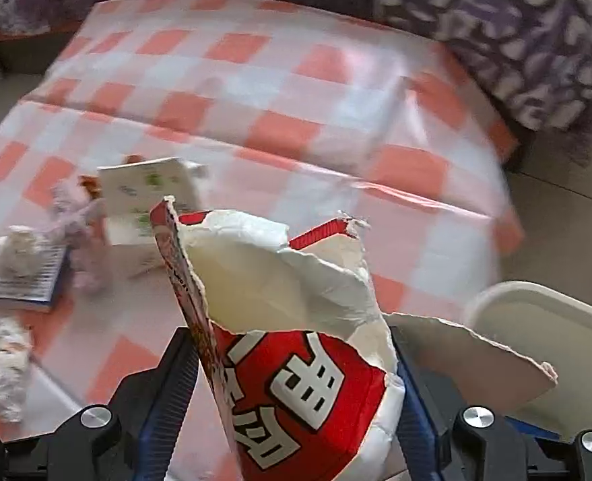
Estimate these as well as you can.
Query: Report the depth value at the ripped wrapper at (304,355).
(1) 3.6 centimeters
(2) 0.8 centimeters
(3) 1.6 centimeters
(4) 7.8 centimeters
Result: (4)
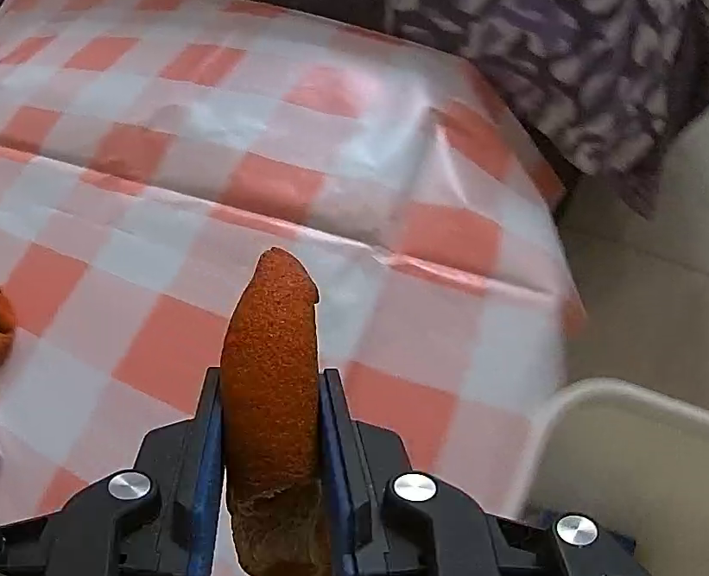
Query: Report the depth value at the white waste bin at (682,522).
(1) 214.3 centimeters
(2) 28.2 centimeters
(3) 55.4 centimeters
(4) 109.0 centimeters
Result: (2)
